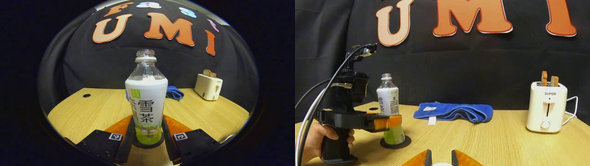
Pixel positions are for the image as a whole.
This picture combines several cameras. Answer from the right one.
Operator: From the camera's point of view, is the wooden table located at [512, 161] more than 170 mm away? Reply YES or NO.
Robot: YES
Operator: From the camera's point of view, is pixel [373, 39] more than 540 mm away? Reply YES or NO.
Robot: YES
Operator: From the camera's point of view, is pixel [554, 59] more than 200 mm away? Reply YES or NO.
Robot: YES
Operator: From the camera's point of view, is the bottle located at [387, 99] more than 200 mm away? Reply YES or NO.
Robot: YES
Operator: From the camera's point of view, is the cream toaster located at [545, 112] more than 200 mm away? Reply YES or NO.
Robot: YES
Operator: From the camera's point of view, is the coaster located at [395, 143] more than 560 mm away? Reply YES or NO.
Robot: NO
